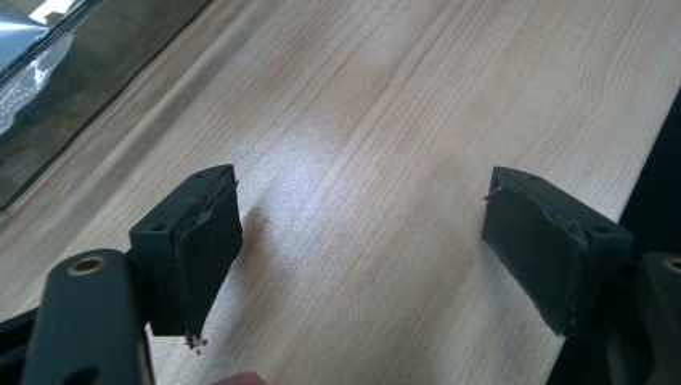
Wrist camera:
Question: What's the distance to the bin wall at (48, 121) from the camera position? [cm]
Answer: 10.6 centimeters from the camera.

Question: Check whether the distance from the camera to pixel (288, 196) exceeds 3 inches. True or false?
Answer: True

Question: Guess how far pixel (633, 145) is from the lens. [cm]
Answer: It's about 12.3 centimeters away.

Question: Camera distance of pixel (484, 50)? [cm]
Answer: Around 13.3 centimeters.

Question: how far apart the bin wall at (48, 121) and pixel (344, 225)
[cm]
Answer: Around 9.7 centimeters, point to point.

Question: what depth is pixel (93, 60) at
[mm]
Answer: I'd estimate 108 millimeters.

